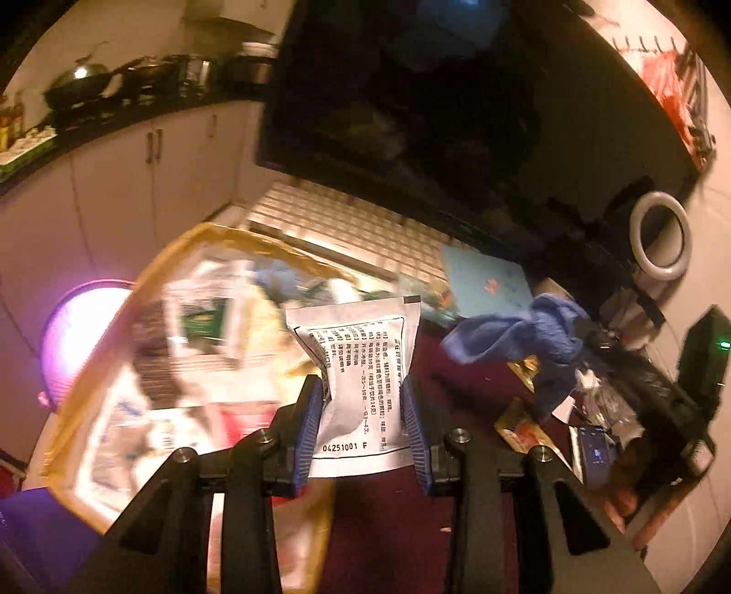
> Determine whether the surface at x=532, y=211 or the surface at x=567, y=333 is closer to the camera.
the surface at x=567, y=333
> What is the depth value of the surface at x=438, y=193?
38.9 cm
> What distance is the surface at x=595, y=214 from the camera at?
33.1 cm
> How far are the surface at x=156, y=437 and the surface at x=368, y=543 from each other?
16.0 cm
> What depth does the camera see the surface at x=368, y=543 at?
14.6 cm
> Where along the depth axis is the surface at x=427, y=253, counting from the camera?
39.0 cm
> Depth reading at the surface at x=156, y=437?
12.9 cm
